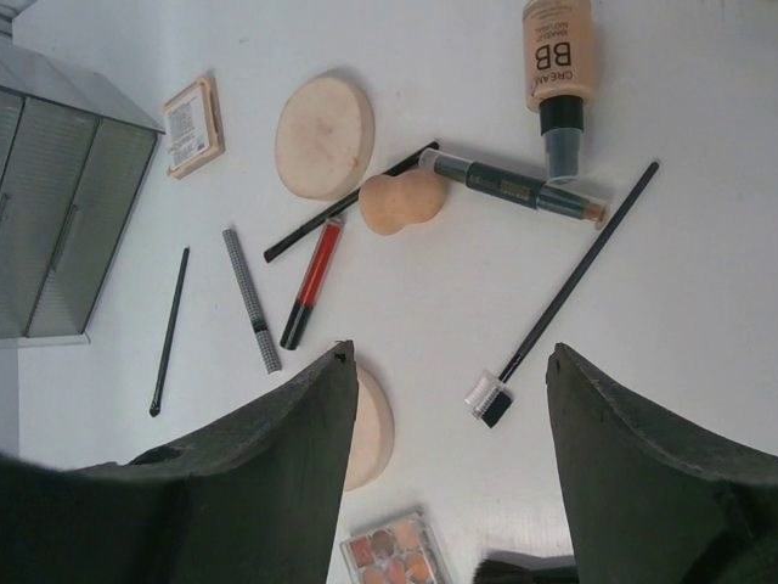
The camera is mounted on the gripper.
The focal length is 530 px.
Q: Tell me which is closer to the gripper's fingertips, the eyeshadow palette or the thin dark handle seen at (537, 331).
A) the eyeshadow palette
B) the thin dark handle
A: B
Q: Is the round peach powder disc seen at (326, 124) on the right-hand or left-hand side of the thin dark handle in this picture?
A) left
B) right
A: A
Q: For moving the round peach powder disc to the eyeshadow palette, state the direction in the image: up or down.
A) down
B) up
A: A
